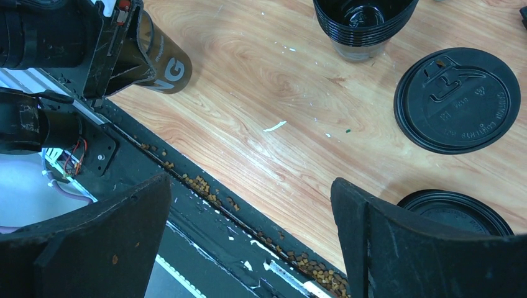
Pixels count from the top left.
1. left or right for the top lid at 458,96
right
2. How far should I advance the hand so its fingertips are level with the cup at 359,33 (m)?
0.136 m
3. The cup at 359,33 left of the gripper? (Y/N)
N
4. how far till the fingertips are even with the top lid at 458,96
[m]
0.089 m
